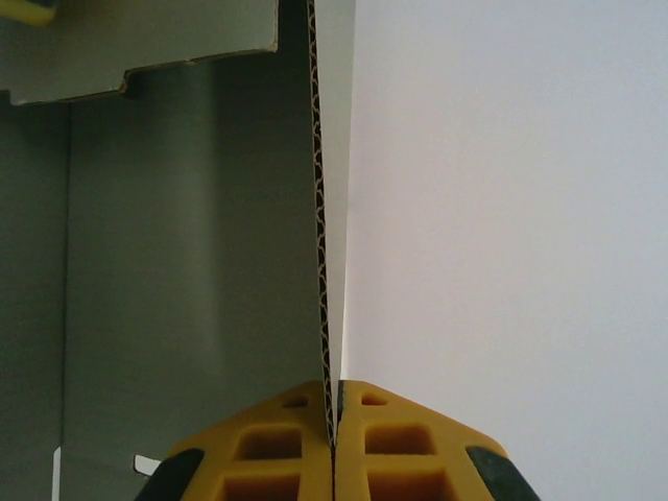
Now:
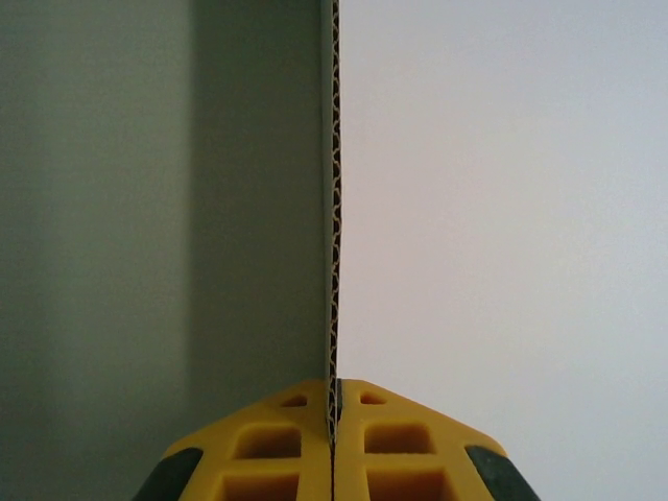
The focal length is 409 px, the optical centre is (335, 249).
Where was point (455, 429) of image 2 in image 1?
on the gripper
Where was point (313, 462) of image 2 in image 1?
on the gripper
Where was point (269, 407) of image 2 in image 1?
on the gripper
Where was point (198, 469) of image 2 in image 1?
on the gripper
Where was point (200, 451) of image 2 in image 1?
on the gripper
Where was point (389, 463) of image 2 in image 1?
on the gripper
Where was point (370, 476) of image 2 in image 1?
on the gripper
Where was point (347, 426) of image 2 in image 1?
on the gripper
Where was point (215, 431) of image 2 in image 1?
on the gripper
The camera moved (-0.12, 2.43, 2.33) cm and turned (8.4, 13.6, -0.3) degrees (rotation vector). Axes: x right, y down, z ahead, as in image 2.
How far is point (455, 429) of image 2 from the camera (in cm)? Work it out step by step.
In image 1: it moves with the camera, so can't triangulate
Depth by eye ≈ 6.9 cm
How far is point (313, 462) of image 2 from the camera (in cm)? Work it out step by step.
In image 1: it moves with the camera, so can't triangulate
Depth by eye ≈ 6.1 cm
